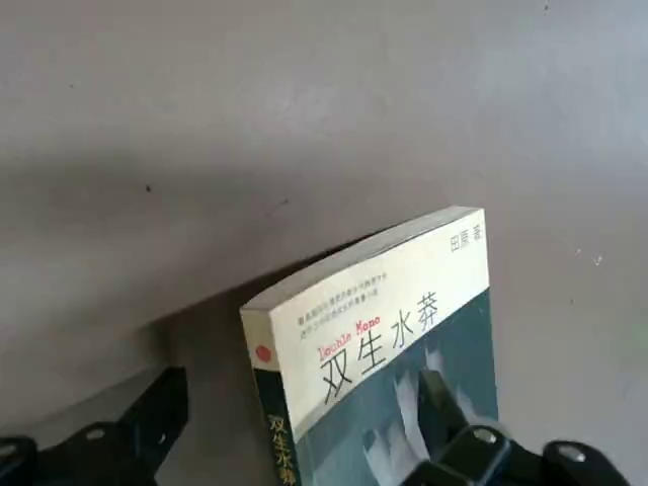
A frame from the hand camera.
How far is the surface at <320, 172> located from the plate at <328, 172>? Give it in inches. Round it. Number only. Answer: Not in the image.
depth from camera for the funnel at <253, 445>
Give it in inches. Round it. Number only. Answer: Not found.
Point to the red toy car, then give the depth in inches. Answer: Red toy car not found.
Give a pixel on the book, and its distance along the optical axis in inches. Answer: <385, 334>, 7 in
